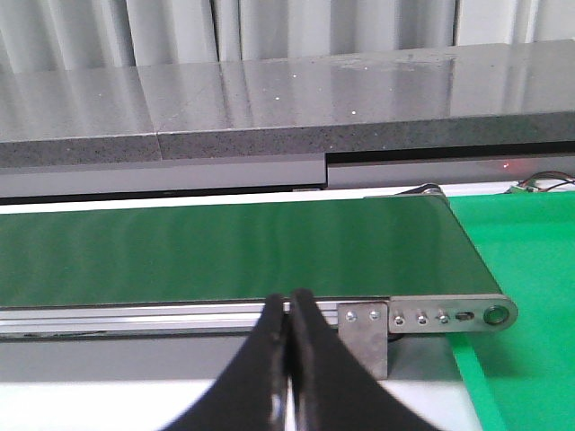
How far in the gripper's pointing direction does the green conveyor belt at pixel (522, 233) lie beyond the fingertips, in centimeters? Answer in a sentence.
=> Along where the gripper points, the separation between its tips and the green conveyor belt at pixel (522, 233) is 33.3 centimeters.
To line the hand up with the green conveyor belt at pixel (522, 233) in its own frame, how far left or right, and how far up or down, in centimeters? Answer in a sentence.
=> In the gripper's own frame, pointing the fingers straight at the green conveyor belt at pixel (522, 233) calls for a shift of 24.4 centimeters to the right and 12.2 centimeters down.
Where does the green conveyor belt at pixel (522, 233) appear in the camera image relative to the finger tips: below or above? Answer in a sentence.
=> In the camera image, the green conveyor belt at pixel (522, 233) is above the finger tips.
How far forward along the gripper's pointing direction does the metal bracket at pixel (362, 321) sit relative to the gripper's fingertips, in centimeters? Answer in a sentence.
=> The gripper's remaining advance to be level with the metal bracket at pixel (362, 321) is 15.2 centimeters.
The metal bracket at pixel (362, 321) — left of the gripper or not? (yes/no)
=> No
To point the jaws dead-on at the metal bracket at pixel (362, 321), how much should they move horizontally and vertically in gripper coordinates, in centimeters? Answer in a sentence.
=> The in-plane displacement from the gripper axis to the metal bracket at pixel (362, 321) amounts to 4.8 centimeters to the right and 10.5 centimeters down.
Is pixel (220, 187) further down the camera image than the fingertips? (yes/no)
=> No.
